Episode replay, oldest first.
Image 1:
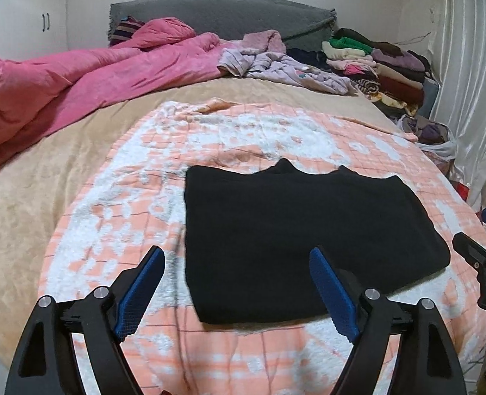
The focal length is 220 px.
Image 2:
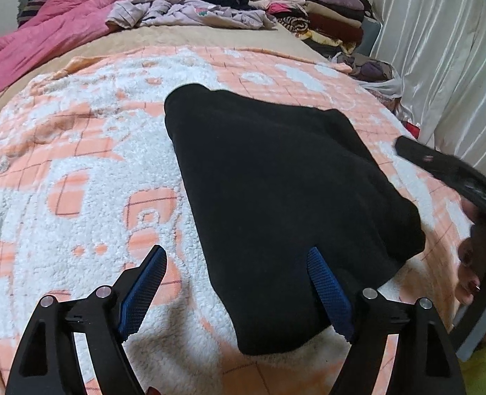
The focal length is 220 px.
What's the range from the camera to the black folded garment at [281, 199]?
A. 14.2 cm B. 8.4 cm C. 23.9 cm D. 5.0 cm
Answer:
A. 14.2 cm
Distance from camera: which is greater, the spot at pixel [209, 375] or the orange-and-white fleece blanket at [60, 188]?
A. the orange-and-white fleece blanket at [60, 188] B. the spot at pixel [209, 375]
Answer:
A. the orange-and-white fleece blanket at [60, 188]
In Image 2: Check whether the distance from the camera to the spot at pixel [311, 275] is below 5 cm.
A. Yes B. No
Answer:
B. No
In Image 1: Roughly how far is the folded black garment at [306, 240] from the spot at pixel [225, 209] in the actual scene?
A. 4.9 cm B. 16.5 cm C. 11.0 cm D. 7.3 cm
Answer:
C. 11.0 cm
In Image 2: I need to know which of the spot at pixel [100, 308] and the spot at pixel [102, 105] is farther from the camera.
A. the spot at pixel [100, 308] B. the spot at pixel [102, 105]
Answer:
B. the spot at pixel [102, 105]
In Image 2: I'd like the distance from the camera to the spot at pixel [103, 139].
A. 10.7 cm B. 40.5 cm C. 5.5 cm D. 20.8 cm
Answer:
D. 20.8 cm
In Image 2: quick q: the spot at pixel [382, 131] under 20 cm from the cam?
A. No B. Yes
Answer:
A. No
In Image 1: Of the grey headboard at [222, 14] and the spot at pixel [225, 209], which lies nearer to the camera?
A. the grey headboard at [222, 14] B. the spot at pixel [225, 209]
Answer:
B. the spot at pixel [225, 209]
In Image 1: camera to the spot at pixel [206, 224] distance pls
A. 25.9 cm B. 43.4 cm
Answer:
A. 25.9 cm
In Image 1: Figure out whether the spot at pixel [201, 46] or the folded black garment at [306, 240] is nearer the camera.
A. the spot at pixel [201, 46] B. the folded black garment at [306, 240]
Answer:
B. the folded black garment at [306, 240]
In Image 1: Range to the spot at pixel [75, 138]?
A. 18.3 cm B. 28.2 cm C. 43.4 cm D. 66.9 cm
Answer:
C. 43.4 cm
